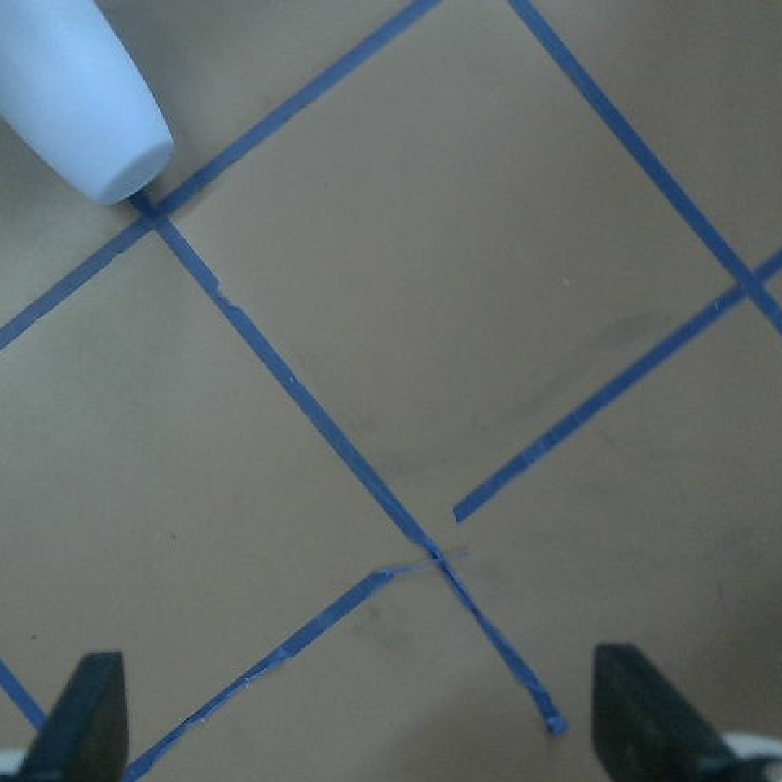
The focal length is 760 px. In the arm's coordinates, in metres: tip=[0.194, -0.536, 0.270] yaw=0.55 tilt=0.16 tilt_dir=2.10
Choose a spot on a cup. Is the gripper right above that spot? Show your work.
Cup: pixel (46, 61)
Spot straight below the gripper: (324, 519)
Offset right in the image ≈ -0.130 m
Offset up in the image ≈ 0.233 m
Image right, in the arm's axes = (cos(yaw), sin(yaw)) = (cos(0.55), sin(0.55)) = (0.853, 0.523)
Image up, in the arm's axes = (-sin(yaw), cos(yaw)) = (-0.523, 0.853)
Move = offset right × image right + offset up × image up = -0.130 × (0.853, 0.523) + 0.233 × (-0.523, 0.853) = (-0.233, 0.131) m
Goal = tip + move = (0.194, -0.536) + (-0.233, 0.131) = (-0.039, -0.405) m
Distance to move = √((-0.233)² + 0.131²) = 0.267 m
Lined up (within 0.02 m)? 0.267 ≥ 0.02, so no
